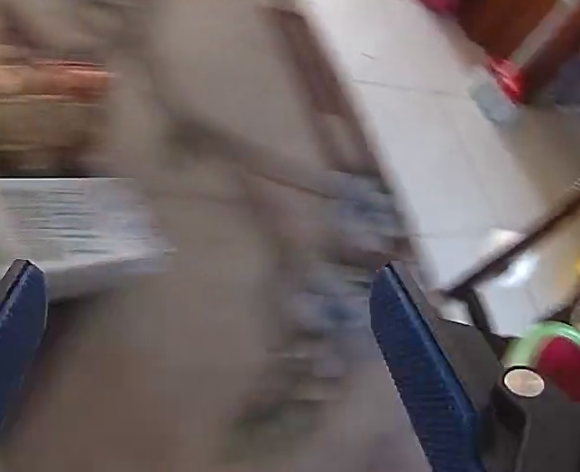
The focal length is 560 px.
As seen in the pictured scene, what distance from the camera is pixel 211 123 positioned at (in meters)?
0.377

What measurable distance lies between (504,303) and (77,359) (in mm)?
1558

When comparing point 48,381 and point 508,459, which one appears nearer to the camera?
point 508,459

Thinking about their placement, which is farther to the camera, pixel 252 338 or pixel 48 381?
pixel 252 338

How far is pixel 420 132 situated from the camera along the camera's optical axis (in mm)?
1834

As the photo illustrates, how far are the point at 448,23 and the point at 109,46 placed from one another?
7.855 ft

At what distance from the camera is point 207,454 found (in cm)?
26.8

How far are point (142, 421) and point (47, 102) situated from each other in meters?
0.170

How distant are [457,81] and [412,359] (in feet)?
7.368

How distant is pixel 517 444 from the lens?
0.076m

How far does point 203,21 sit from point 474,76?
6.758 feet

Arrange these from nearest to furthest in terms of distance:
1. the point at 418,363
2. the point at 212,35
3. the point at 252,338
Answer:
the point at 418,363 < the point at 252,338 < the point at 212,35

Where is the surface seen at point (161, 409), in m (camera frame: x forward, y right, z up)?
(0.268, -0.062, -0.090)

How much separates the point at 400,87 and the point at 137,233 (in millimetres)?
1794

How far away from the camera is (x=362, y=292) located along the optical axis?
36.6 cm

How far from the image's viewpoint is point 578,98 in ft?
8.295

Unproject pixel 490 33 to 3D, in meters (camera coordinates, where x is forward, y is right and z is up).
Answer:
(2.379, 0.974, 0.902)

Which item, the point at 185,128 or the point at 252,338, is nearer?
the point at 252,338

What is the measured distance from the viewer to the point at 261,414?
29.3 centimetres

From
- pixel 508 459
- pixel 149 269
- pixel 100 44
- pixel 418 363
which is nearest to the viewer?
pixel 508 459

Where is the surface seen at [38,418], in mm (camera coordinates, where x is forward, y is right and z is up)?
(236, -115, -92)

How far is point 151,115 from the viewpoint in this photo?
1.165ft

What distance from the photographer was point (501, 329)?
5.058 ft
